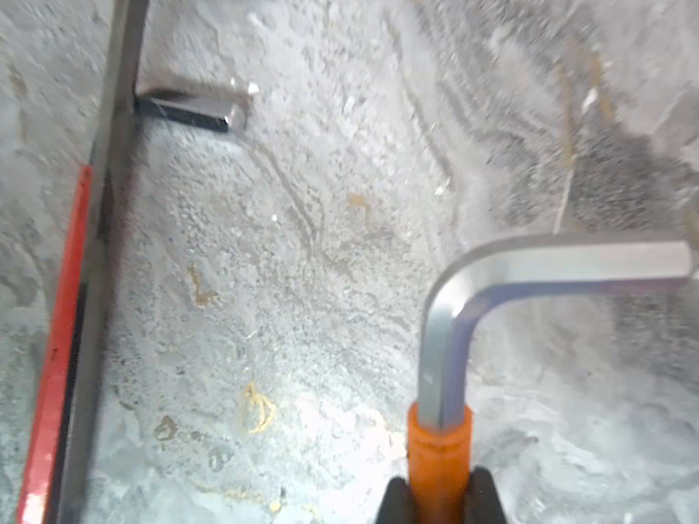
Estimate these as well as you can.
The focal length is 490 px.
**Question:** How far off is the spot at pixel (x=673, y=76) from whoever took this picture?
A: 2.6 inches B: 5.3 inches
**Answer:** B

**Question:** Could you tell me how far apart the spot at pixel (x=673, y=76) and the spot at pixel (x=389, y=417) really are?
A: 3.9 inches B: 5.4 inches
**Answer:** B

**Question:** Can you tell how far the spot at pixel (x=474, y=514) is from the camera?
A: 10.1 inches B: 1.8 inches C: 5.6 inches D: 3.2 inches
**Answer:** D

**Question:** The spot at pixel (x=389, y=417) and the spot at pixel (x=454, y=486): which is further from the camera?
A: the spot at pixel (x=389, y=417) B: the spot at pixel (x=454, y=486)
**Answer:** A

